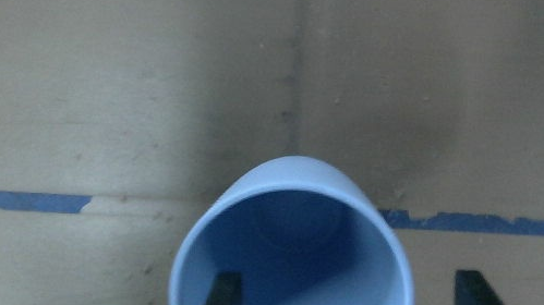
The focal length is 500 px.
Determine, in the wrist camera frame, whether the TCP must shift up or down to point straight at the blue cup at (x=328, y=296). down
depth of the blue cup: 220 mm
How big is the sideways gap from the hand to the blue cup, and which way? 6 mm left
